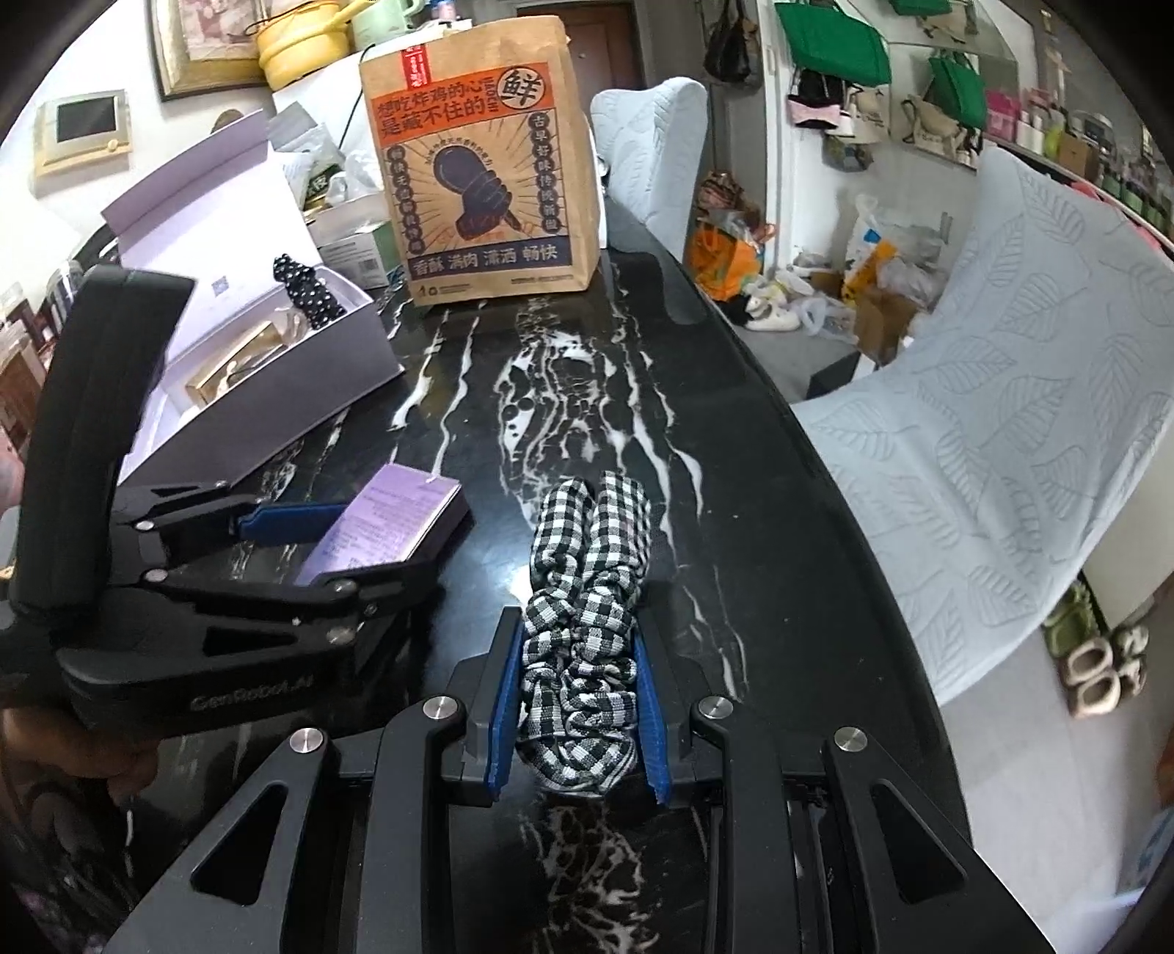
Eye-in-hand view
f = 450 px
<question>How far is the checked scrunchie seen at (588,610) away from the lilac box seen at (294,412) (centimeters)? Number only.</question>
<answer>25.2</answer>
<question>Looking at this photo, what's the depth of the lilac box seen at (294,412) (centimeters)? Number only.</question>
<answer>25.0</answer>
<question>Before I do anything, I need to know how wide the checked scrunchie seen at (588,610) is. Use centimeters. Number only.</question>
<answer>2.6</answer>
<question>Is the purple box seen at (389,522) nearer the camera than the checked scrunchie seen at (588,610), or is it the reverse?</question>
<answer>checked scrunchie</answer>
